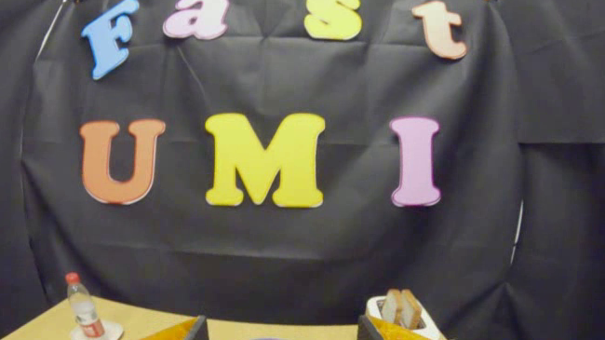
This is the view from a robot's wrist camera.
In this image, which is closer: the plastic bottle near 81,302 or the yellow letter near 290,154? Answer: plastic bottle
